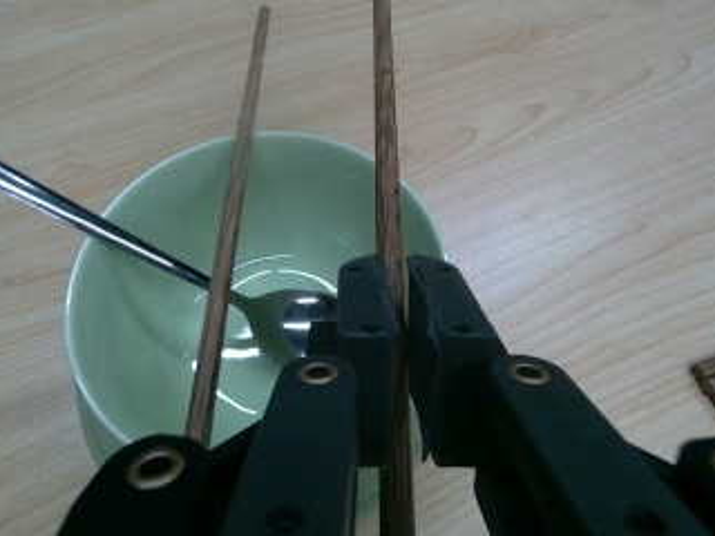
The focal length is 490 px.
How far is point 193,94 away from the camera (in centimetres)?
28.8

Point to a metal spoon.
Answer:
(97, 228)

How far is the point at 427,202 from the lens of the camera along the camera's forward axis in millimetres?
257

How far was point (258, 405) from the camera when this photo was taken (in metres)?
0.193

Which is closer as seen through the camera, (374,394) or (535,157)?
(374,394)

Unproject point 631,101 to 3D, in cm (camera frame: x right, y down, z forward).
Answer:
(16.8, -10.2, 30.0)

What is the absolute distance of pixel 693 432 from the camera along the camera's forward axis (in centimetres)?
20.5

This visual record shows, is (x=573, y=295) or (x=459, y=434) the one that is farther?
(x=573, y=295)

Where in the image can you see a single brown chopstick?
(385, 168)

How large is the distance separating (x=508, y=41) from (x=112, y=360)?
30.5cm

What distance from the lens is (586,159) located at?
10.86 inches

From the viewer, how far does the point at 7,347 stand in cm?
20.9

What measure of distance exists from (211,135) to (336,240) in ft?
0.388

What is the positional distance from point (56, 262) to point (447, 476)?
0.204m

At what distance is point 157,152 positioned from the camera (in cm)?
26.5

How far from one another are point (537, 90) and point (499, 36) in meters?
0.053

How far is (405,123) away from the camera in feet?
0.930

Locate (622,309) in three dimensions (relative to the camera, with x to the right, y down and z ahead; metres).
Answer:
(0.125, 0.020, 0.231)

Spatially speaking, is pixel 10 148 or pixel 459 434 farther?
pixel 10 148
